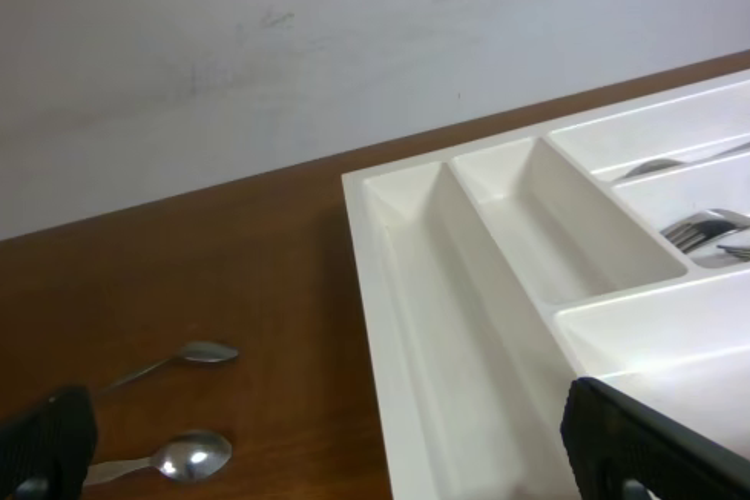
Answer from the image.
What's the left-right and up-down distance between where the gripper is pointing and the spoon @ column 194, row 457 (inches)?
3.1 left / 6.7 down
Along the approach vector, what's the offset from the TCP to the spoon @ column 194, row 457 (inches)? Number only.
5.0
